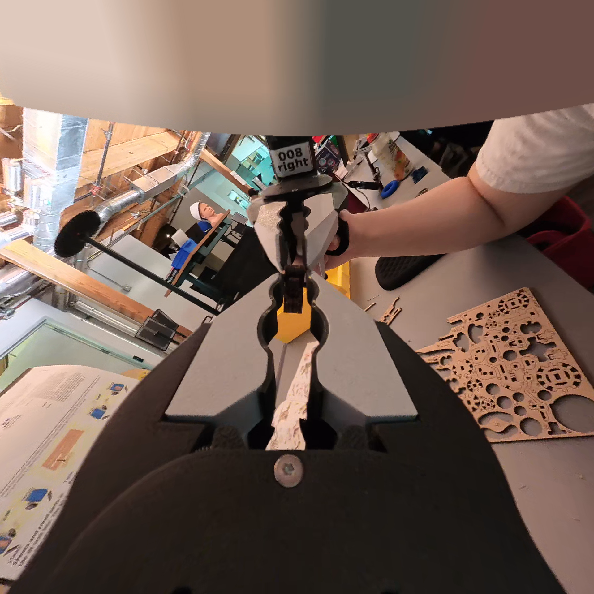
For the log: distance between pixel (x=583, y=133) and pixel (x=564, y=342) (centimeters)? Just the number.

19.0

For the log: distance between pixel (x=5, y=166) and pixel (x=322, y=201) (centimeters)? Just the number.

340.2

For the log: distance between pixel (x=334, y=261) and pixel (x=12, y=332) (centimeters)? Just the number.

460.1

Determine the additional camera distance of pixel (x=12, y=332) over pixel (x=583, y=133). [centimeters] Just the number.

290.4

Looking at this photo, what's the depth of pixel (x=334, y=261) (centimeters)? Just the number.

30.3

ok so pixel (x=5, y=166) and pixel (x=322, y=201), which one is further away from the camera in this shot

pixel (x=5, y=166)

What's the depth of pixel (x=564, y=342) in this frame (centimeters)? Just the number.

24.8

